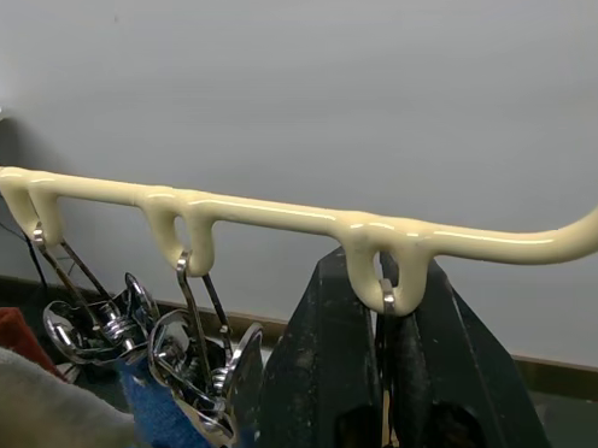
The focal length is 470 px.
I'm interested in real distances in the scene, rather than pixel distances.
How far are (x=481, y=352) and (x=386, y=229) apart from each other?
2.2 cm

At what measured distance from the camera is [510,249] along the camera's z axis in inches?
2.60

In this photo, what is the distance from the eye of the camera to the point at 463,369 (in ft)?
0.207

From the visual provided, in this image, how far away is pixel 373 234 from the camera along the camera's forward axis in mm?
71

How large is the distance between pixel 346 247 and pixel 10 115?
1.100 metres

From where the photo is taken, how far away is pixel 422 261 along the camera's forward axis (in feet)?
0.230

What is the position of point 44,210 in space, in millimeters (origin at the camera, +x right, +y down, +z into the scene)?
(-53, -3, 102)

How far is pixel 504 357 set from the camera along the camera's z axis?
6.6 centimetres

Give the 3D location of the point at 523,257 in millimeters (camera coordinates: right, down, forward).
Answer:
(32, 5, 66)

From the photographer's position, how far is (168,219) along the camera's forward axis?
0.089m

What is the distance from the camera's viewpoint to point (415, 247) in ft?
0.227

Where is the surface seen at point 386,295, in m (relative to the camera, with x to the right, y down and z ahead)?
(0.014, 0.011, 0.074)

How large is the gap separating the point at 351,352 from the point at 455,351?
1.5 cm

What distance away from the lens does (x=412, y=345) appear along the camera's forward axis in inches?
2.71

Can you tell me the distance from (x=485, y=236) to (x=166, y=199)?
55 millimetres

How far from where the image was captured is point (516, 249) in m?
0.066
